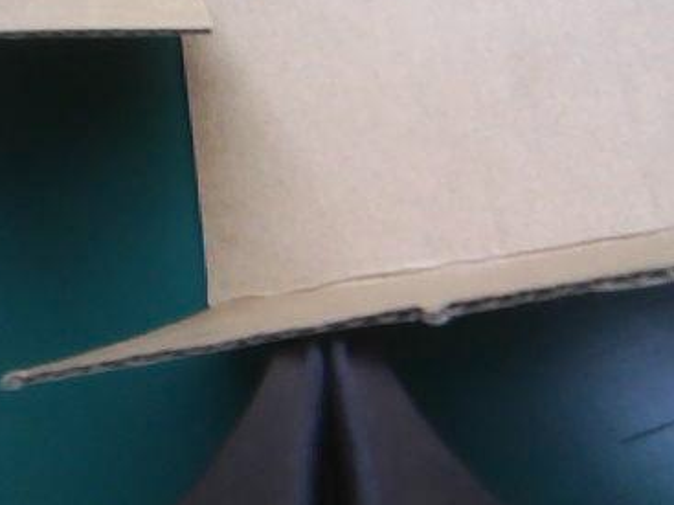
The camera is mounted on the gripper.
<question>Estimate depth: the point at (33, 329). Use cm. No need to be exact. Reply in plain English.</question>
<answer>23 cm from the camera.</answer>
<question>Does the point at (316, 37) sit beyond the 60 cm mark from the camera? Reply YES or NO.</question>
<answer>NO.</answer>
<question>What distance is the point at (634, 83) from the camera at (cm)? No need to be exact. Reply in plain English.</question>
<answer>Its depth is about 21 cm.</answer>
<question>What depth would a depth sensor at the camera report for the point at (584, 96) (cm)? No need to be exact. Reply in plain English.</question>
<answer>Around 21 cm.</answer>
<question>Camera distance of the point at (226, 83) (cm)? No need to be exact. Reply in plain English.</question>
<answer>Roughly 23 cm.</answer>
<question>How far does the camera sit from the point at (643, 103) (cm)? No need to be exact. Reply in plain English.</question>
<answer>Looks like 21 cm.</answer>
